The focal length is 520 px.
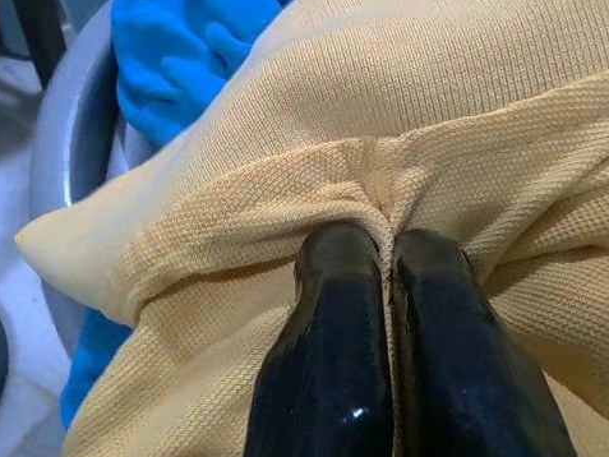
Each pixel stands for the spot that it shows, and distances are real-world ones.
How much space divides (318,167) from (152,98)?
0.099 meters

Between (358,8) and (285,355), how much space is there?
0.084 m

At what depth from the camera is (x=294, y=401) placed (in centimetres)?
6.1

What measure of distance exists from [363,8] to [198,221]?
6.0 cm

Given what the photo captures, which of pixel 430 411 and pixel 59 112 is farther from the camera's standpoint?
pixel 59 112

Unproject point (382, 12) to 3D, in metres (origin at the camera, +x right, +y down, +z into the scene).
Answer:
(0.017, -0.047, 0.110)

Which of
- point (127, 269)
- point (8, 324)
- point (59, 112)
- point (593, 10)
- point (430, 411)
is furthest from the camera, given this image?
point (8, 324)

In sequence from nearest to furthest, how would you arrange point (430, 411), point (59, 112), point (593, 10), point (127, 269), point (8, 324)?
point (430, 411) → point (593, 10) → point (127, 269) → point (59, 112) → point (8, 324)

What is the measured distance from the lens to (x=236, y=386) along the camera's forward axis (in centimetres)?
9.6

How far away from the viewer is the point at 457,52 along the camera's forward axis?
0.314 feet

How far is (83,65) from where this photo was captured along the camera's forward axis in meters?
0.195

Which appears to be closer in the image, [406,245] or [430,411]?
[430,411]

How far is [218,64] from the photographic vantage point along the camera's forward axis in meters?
0.175

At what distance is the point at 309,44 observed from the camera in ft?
0.362

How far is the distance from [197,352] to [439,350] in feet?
0.199

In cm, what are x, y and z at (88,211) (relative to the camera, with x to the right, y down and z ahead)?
(-6.1, -0.5, 15.1)

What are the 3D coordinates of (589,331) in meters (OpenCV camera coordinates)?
(0.048, 0.017, 0.083)

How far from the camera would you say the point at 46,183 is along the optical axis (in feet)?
0.573

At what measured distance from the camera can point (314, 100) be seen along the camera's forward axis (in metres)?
0.107

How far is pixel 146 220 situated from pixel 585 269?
0.294 feet

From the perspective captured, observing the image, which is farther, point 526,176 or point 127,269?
point 127,269

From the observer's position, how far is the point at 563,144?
88 mm
